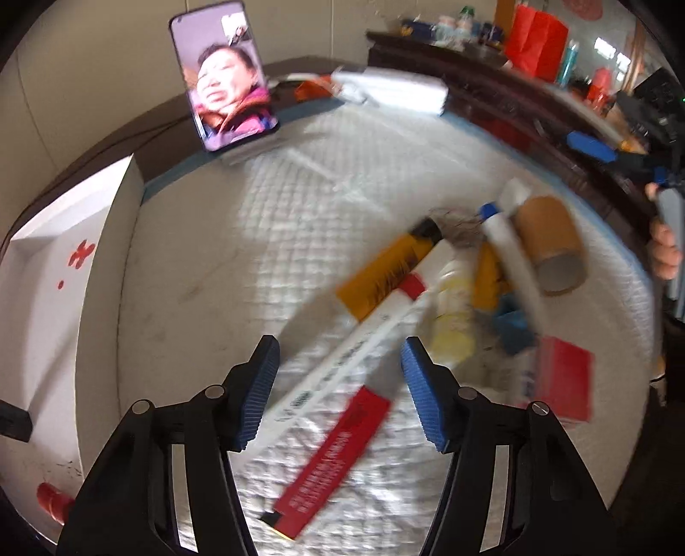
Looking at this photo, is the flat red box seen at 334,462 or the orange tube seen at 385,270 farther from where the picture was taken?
the orange tube

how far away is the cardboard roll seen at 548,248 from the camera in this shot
~114 millimeters

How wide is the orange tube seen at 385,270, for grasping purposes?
~19 millimeters

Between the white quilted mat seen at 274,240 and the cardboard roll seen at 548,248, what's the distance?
~165 millimeters

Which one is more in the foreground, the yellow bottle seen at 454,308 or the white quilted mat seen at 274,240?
the yellow bottle

